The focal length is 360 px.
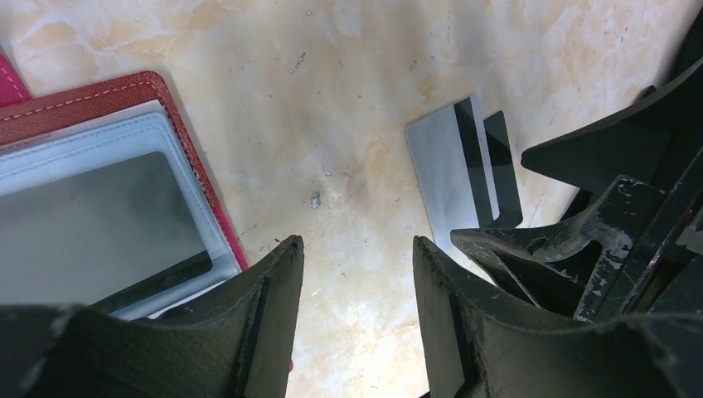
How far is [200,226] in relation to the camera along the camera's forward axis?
0.147 metres

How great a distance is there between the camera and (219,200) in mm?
158

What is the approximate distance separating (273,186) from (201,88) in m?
0.051

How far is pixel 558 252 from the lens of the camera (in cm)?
11.8

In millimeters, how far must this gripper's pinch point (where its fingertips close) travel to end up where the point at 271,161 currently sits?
56

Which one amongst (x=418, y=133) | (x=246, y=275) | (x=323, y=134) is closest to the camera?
(x=246, y=275)

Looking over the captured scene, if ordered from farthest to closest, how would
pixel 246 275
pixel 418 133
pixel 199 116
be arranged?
pixel 418 133 > pixel 199 116 > pixel 246 275

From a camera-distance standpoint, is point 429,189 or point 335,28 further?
point 429,189

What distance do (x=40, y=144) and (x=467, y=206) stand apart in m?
0.208

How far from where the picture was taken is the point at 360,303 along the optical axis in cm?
20.8

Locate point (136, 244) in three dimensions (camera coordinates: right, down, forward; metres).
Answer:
(-0.087, 0.018, 0.139)

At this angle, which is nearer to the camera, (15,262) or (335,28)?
(15,262)

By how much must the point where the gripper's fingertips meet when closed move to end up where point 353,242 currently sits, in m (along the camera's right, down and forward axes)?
(-0.002, 0.004, 0.046)

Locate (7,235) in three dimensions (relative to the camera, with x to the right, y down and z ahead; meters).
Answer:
(-0.121, 0.013, 0.123)

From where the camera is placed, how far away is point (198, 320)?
6.7cm

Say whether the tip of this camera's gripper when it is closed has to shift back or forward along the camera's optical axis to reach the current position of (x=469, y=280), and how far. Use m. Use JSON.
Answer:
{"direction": "back", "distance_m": 0.048}

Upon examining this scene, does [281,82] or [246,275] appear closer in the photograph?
[246,275]

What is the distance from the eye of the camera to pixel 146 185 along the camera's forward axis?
0.446 feet

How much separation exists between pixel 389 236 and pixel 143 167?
0.126 meters

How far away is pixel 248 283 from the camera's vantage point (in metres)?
0.094

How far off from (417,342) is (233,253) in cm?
14.0

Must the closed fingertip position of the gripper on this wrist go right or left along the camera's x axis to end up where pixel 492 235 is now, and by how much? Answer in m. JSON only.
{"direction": "right", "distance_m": 0.064}

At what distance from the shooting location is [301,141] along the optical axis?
0.553 ft

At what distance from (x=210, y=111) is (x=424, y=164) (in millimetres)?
115

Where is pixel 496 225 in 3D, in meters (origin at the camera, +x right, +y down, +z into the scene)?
(0.096, 0.018, 0.245)

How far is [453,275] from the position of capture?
10.5cm

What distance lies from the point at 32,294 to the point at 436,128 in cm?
19.3
